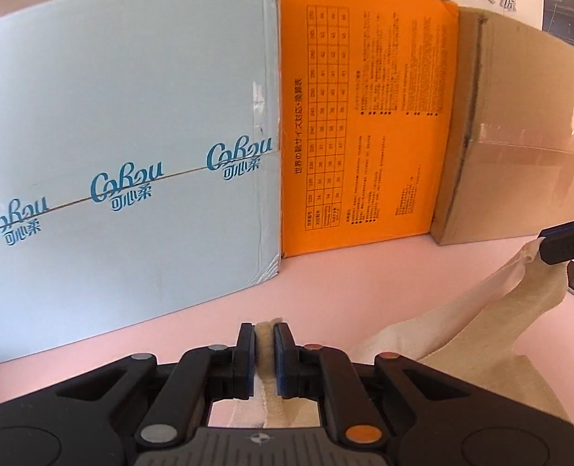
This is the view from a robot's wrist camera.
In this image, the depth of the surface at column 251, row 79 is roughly 0.238m.
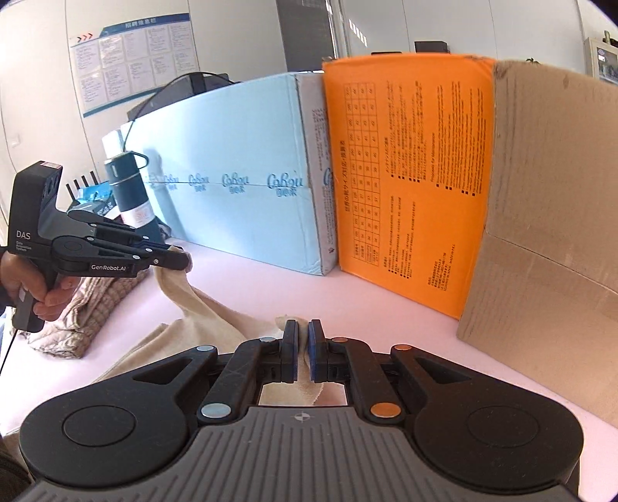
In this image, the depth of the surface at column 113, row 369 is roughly 0.303m.
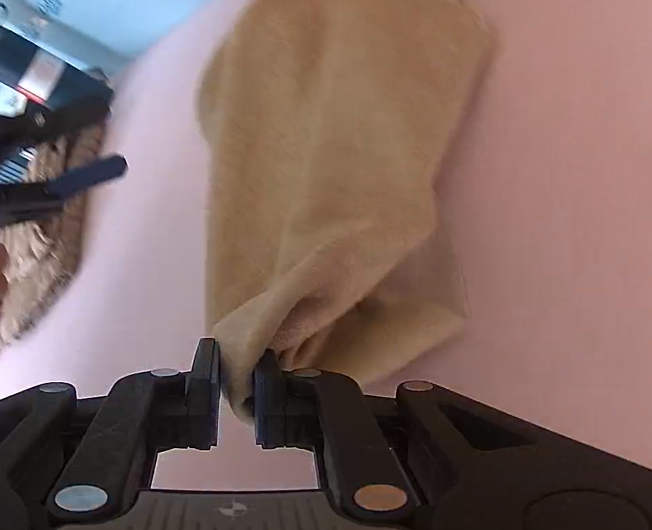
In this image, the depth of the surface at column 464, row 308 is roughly 0.187m.
